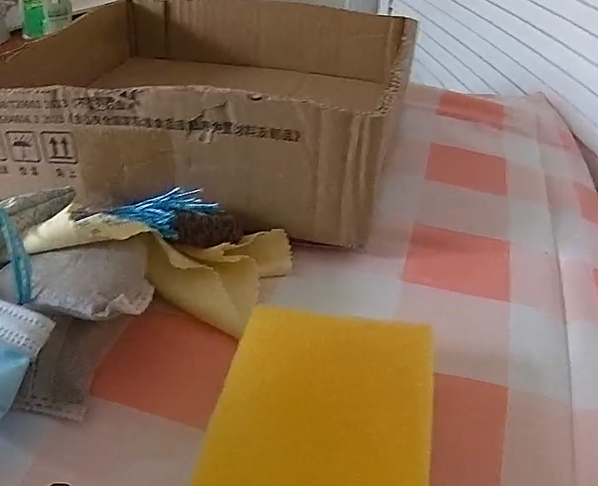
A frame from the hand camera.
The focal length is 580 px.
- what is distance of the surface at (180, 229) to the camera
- Roughly 25.9cm from the viewpoint.
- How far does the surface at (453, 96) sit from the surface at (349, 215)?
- ~27.4cm
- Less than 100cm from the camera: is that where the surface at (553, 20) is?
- yes
